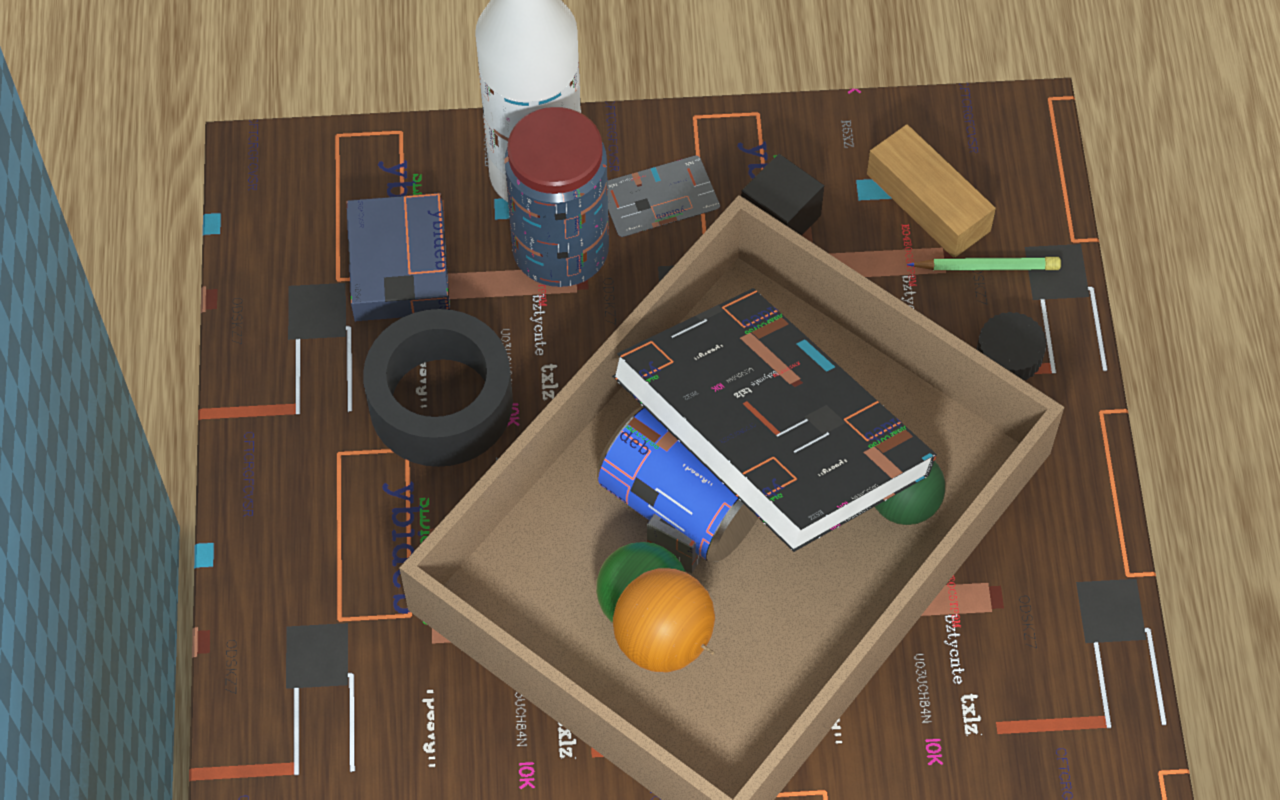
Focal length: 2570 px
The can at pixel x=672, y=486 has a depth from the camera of 1.86 m.
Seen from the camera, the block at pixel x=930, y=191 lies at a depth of 2.03 m.
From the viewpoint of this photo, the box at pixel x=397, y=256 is 2.01 m away.
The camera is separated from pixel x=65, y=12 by 3.11 m.
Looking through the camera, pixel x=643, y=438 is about 1.87 m away.
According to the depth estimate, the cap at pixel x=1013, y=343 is 1.98 m from the camera.
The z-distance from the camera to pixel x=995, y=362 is 1.91 m.
